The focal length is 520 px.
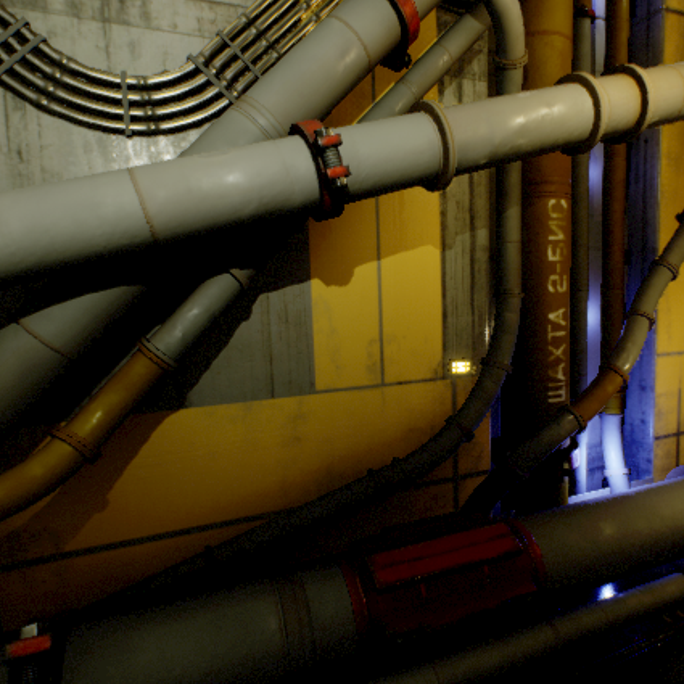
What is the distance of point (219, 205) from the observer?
319cm

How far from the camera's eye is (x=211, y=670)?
11.0 ft

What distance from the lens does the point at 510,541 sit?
4.13 meters

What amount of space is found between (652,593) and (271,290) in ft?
13.5

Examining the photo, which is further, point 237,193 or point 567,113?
point 567,113

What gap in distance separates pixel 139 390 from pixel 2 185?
1787 millimetres

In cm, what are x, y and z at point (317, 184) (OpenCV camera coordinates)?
(-14, -102, 336)

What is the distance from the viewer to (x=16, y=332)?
3408 mm

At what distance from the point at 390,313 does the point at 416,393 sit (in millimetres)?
843

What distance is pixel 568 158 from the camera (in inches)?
200

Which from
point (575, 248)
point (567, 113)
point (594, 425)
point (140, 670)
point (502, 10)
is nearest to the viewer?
point (140, 670)

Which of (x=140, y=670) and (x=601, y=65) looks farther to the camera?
(x=601, y=65)

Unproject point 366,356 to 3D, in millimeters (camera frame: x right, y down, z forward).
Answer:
(250, 137, 4841)

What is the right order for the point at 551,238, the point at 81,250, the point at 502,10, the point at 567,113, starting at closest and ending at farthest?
the point at 81,250 → the point at 567,113 → the point at 502,10 → the point at 551,238

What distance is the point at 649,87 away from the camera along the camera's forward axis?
157 inches

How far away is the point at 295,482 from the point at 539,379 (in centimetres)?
268

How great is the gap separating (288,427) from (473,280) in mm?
2315

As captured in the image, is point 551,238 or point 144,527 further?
point 551,238

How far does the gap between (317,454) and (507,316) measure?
2.28 metres

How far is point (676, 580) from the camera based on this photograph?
415cm

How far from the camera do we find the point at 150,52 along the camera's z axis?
4113mm

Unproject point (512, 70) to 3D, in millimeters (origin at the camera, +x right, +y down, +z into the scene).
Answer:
(1573, -2485, 4549)

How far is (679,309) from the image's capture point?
237 inches
